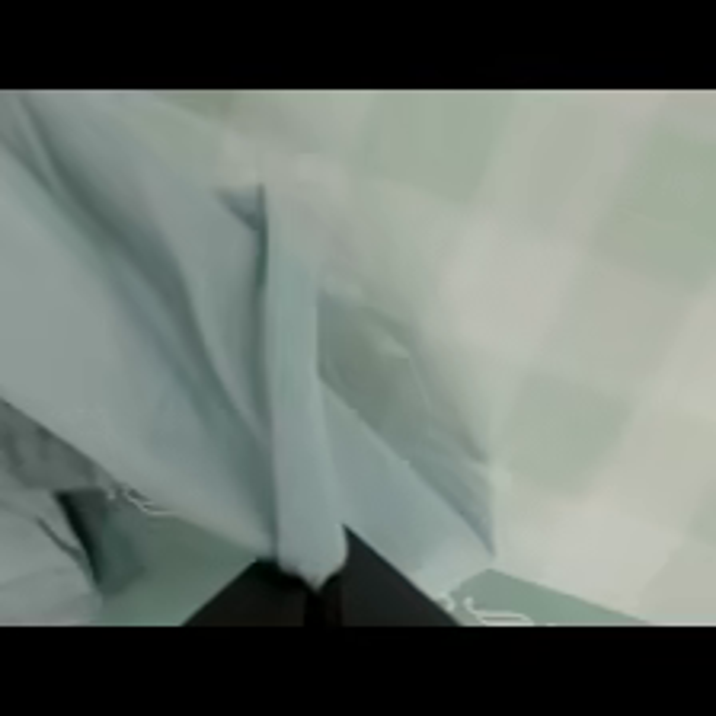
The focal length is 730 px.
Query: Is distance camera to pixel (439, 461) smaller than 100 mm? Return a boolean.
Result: False
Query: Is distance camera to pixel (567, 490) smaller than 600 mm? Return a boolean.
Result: True
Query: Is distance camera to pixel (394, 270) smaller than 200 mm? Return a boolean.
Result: False
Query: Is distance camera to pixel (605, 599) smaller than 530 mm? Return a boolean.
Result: True
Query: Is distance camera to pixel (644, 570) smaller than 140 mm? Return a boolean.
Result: False
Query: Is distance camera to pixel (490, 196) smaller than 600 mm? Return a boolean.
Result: True
